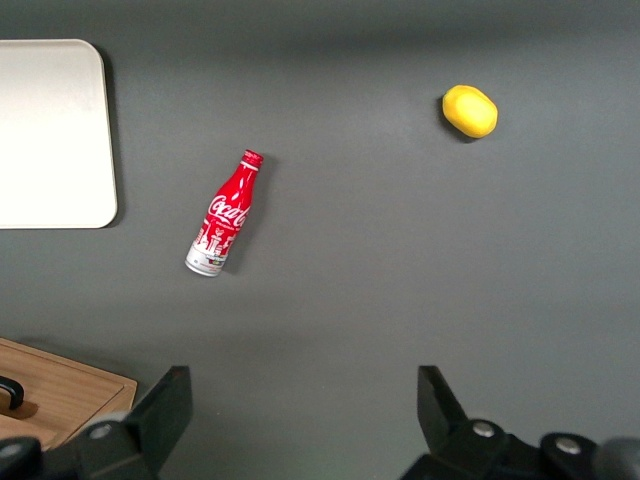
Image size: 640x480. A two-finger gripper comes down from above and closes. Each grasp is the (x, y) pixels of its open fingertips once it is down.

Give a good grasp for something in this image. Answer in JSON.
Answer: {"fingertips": [[206, 202], [250, 226]]}

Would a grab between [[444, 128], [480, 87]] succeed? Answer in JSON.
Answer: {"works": true}

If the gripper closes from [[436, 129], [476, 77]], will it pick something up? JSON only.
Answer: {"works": true}

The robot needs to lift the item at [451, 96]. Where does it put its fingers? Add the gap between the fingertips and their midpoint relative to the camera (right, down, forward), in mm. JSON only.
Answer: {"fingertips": [[450, 134], [484, 90]], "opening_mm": 74, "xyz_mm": [199, -179, 535]}

